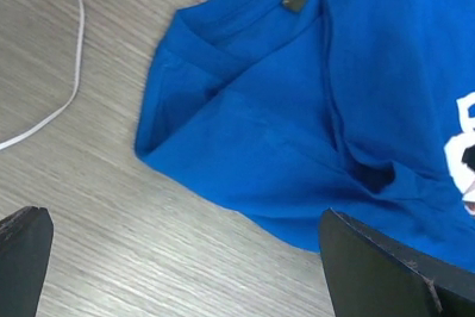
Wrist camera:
### How far is the royal blue t-shirt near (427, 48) laterally from where the fingertips are?
[1] 6 inches right
[2] 6 inches left
[1] 6 inches right

### Would moving the gripper 2.9 inches in its pointing direction leave it still before the royal blue t-shirt?
[1] Yes
[2] No
[1] Yes

